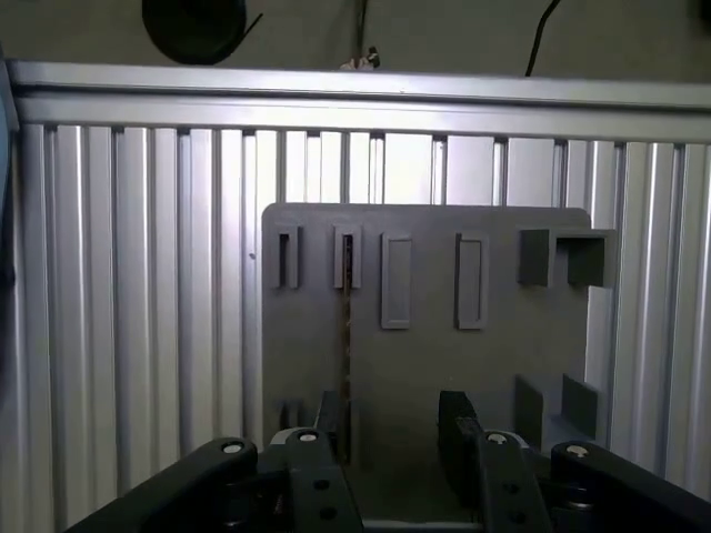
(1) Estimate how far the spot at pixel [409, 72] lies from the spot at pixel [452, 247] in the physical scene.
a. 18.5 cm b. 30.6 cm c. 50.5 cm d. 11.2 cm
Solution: d.
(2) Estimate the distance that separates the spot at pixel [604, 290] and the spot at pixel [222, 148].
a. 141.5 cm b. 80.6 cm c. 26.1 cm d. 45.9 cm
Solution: c.
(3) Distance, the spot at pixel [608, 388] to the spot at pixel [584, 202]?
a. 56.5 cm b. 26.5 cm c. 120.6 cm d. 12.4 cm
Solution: d.
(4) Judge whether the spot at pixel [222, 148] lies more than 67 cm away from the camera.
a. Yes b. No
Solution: b.
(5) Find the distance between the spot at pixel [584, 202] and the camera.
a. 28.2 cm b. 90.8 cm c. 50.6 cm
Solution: a.
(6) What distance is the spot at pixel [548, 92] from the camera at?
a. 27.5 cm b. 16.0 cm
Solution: a.
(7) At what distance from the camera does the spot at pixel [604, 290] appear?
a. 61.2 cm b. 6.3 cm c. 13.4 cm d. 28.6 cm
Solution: d.
